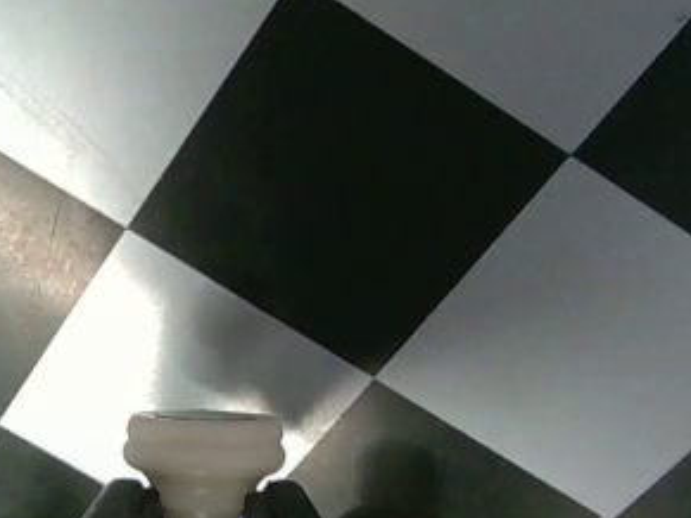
Range to the spot at (307, 29) (centimetres)? Answer: 8.6 cm
Please report the distance between the lens and the spot at (502, 352). Give it in centimetres. Answer: 10.3 cm
The spot at (210, 172) and the spot at (302, 55): distance (centimetres)? Answer: 1.5 cm
